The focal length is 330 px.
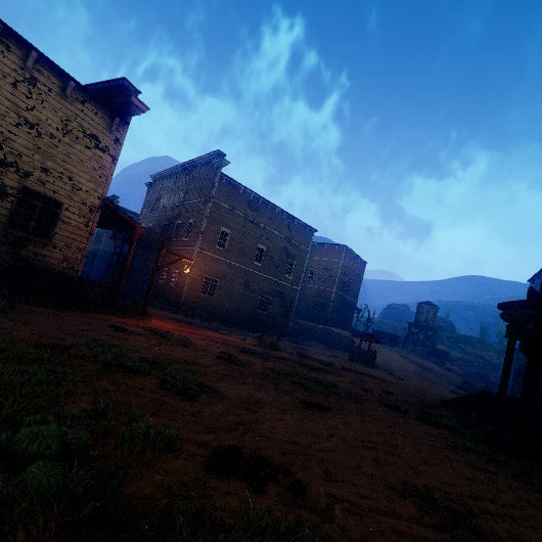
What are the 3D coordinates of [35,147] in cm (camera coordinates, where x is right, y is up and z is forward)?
(-735, 382, 994)

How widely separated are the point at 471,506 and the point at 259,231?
2569 cm

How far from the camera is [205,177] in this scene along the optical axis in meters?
26.4

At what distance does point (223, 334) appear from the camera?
16489 mm

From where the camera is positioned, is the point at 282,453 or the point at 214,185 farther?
the point at 214,185

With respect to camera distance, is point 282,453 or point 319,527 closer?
point 319,527

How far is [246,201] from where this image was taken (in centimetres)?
2698

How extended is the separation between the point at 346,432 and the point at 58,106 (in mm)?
12343

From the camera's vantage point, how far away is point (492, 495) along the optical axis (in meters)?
3.66

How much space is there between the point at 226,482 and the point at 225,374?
4.43 m

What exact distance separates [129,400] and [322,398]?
4620 millimetres

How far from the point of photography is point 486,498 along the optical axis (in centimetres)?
354

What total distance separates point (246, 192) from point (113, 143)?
1532cm

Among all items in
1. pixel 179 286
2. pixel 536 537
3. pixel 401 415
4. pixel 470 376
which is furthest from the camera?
pixel 470 376

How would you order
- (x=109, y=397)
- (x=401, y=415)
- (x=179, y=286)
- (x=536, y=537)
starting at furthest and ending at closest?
(x=179, y=286) > (x=401, y=415) > (x=109, y=397) > (x=536, y=537)

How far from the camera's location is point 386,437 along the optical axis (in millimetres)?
5117

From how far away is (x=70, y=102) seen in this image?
10657mm

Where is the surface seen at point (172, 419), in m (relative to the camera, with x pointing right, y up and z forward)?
(-1.11, -1.66, 3.54)

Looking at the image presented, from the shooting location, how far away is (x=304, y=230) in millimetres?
31929

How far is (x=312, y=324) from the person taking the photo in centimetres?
3848

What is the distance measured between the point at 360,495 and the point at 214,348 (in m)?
8.05

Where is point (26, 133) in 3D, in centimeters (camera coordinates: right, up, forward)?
(-743, 415, 967)

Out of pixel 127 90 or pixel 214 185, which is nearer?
pixel 127 90
